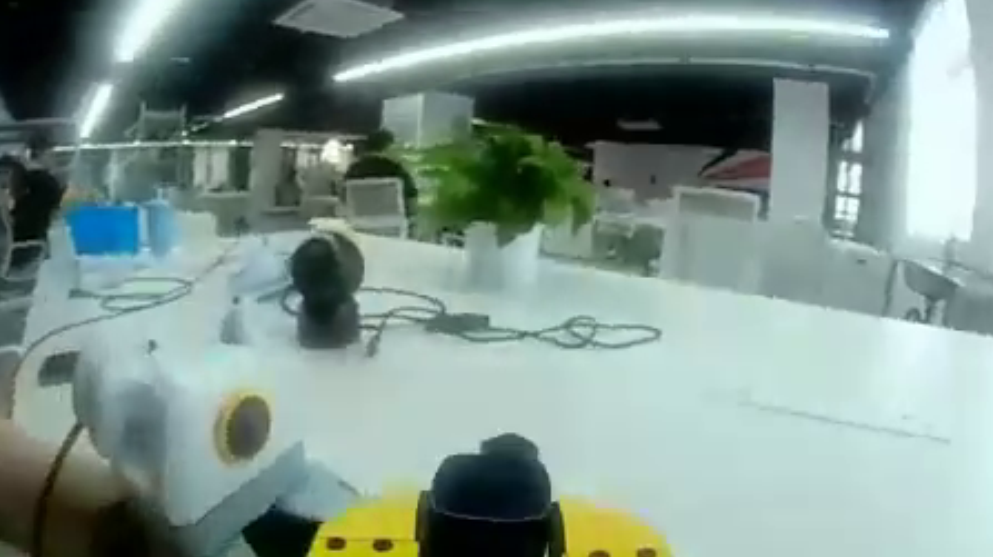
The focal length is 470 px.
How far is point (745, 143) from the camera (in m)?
4.685
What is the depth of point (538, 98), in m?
5.203
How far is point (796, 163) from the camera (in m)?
4.323
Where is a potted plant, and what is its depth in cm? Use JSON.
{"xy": [496, 183], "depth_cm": 84.2}
